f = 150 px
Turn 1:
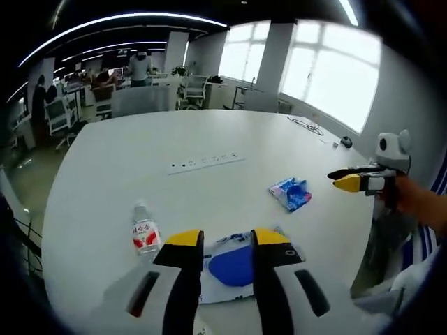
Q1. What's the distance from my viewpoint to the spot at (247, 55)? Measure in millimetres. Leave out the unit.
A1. 2897

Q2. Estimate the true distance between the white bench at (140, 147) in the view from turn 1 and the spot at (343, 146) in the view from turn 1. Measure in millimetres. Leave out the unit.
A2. 1695

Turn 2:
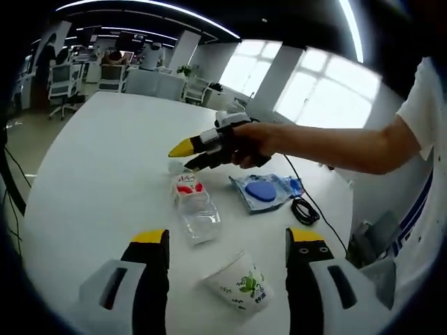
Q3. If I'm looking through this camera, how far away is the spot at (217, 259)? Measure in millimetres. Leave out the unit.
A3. 198

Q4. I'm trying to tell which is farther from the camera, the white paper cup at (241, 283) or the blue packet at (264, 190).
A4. blue packet

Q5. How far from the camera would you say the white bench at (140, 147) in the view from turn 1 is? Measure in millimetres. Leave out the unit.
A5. 481

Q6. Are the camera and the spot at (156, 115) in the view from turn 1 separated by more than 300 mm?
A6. yep

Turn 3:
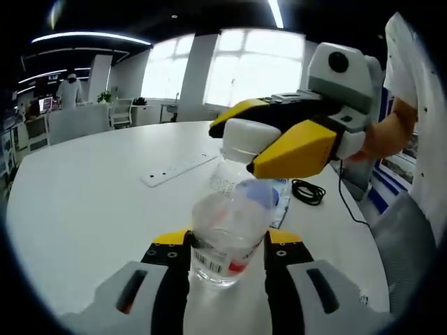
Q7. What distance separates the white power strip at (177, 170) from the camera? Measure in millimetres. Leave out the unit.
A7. 377

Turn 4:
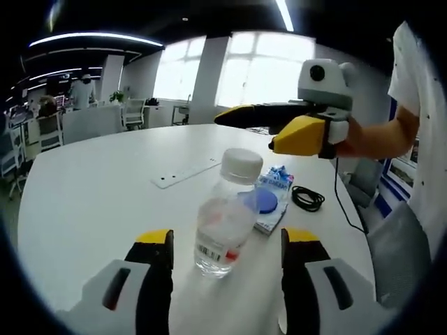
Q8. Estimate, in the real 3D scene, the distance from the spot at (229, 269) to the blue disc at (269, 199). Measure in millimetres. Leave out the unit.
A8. 235

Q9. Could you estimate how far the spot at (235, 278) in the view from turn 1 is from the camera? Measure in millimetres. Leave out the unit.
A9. 197

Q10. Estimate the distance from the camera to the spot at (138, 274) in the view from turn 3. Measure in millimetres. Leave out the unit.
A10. 47

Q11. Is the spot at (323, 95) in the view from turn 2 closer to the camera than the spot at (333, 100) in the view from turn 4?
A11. nope

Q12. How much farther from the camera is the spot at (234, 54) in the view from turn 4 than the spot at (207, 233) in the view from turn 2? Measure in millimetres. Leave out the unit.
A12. 2125

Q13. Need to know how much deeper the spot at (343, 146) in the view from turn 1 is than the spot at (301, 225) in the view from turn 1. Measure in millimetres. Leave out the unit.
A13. 837

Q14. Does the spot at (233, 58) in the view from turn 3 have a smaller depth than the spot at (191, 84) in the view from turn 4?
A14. yep

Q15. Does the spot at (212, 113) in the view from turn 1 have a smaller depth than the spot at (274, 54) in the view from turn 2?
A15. yep

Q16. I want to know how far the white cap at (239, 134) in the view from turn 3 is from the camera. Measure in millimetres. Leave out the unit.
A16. 72

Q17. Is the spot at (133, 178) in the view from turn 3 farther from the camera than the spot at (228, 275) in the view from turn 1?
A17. yep

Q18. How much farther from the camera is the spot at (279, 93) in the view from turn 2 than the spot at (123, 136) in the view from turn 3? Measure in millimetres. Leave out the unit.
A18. 2098

